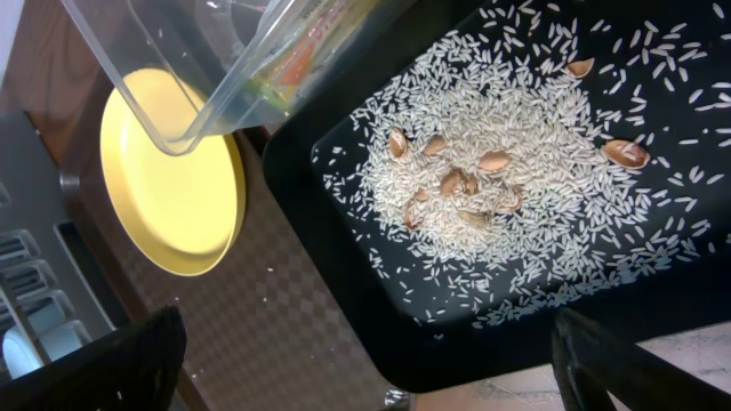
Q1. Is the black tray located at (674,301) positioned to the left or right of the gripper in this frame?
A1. right

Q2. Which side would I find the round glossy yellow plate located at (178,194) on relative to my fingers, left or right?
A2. left

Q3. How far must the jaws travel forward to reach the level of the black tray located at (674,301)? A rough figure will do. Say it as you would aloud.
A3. seven centimetres

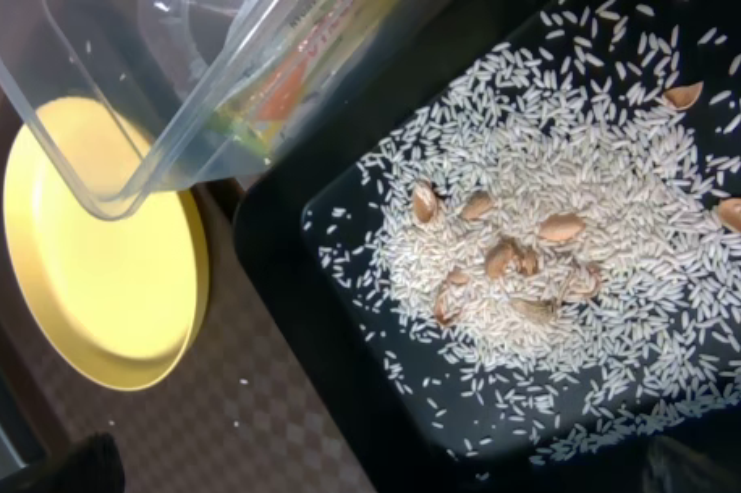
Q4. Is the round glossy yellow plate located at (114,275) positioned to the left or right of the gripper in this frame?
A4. left

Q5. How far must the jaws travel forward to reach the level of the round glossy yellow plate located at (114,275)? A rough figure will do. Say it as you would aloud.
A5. twenty-five centimetres

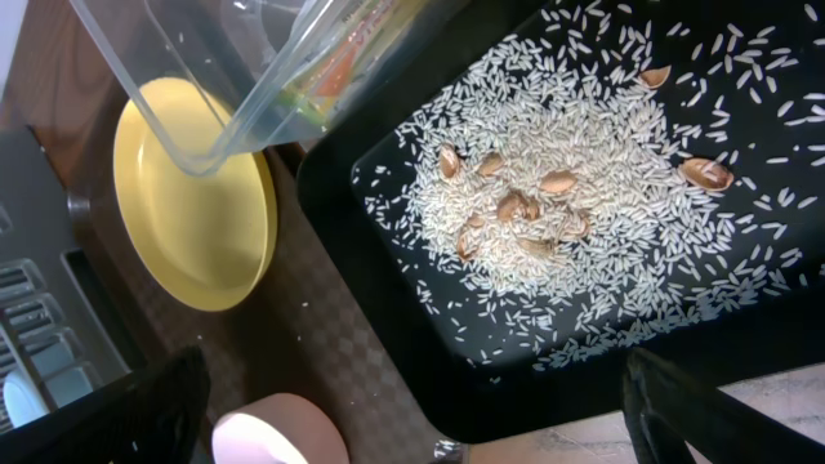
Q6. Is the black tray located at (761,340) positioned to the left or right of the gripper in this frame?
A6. right

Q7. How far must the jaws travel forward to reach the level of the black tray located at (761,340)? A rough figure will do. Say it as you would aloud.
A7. seven centimetres

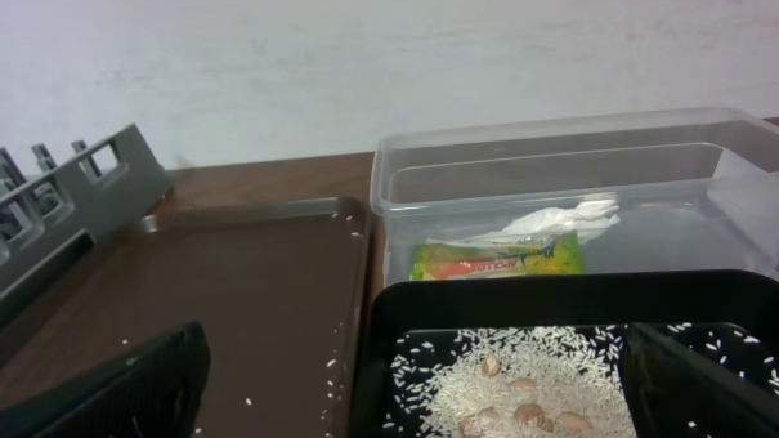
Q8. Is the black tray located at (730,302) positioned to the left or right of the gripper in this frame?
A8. right

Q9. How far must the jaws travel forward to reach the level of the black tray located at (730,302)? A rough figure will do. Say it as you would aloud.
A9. sixteen centimetres

